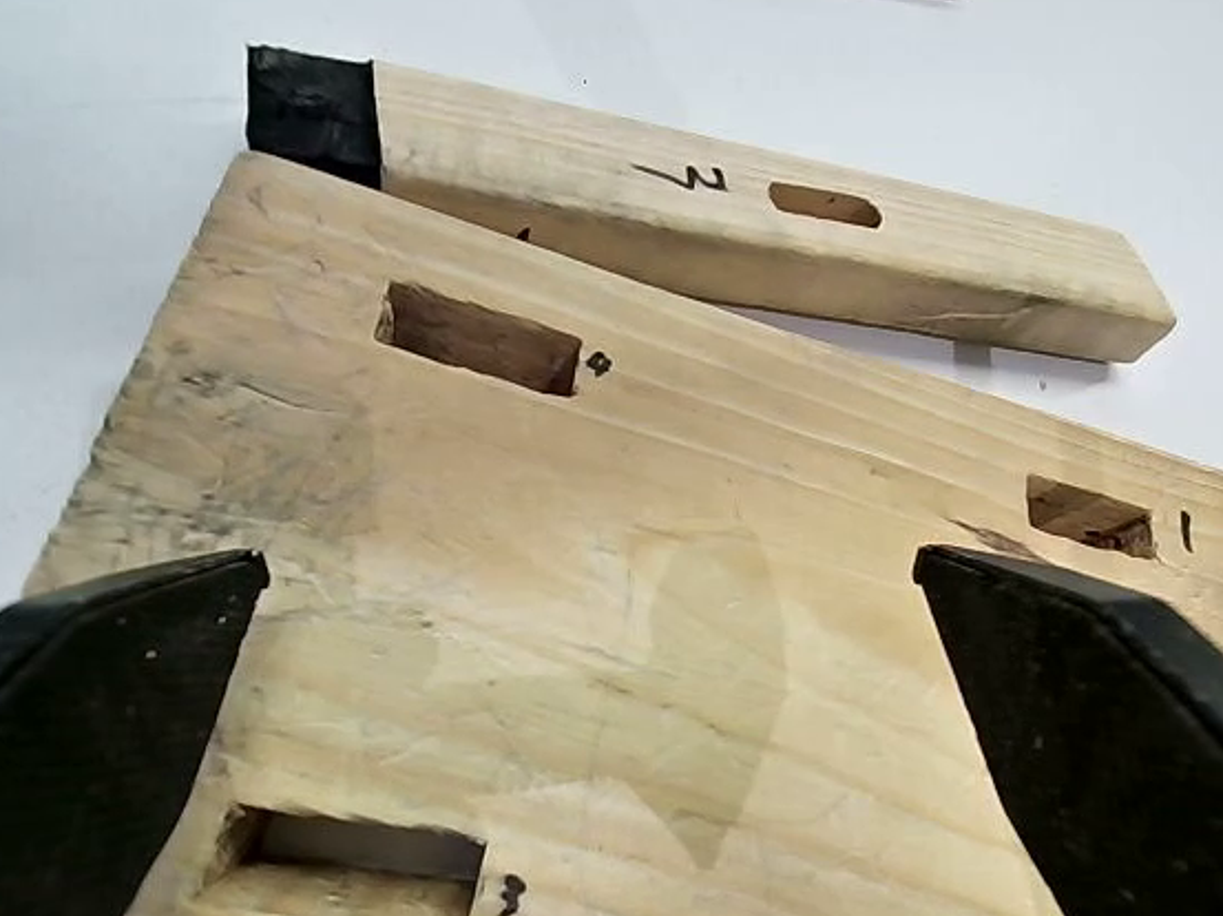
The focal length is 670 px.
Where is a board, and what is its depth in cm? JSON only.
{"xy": [680, 211], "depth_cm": 15.6}
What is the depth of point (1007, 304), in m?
0.18
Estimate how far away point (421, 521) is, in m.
0.12
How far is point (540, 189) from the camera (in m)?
0.15
